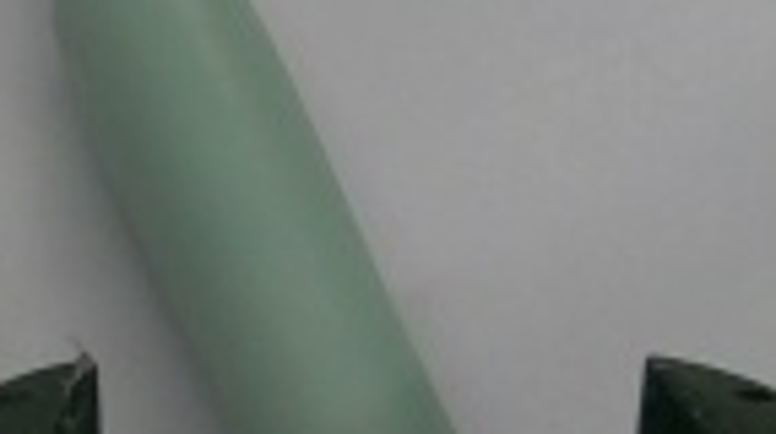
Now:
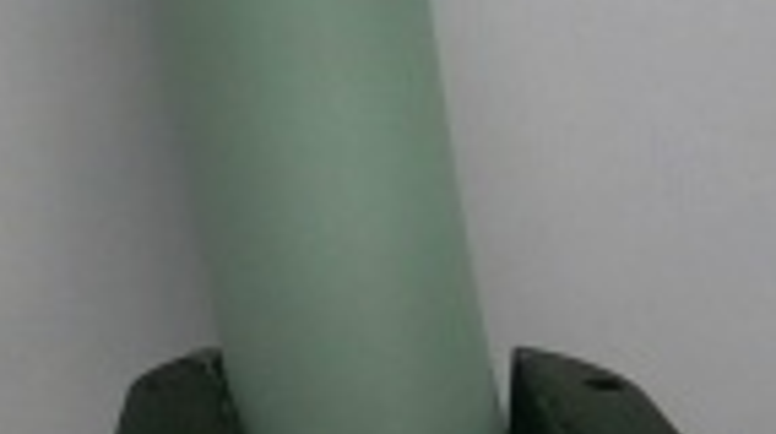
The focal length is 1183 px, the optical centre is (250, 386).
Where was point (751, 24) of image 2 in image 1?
[649, 177]
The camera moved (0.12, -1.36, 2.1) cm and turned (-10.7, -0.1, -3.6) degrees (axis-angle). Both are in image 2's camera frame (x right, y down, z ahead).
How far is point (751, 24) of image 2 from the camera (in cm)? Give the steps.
In image 1: (649, 177)
Lens distortion: small
With the camera's turn undone = (649, 177) rotated by (10.7, 0.1, 3.6) degrees = (692, -34)
Shift in x = 692 - 751 = -59 px
Pixels from centre = 692 - 250 = 442 px
Depth = (focal length * move right - pixels from centre * move ahead) / shift = (1183 * 0.12 - 442 * 2.1) / (-59) = (141.96 - 928.2) / (-59) = -786.24 / (-59) = 13.3 cm
